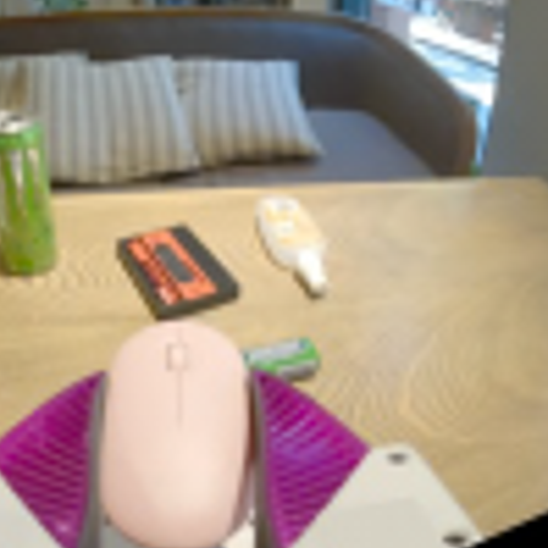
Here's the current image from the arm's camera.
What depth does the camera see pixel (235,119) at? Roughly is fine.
Approximately 1.2 m.
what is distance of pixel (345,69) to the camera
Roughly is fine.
Approximately 1.4 m.
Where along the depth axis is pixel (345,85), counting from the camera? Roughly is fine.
Approximately 1.5 m.
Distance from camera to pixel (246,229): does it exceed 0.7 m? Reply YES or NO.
NO.
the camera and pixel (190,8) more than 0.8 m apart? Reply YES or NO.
YES.
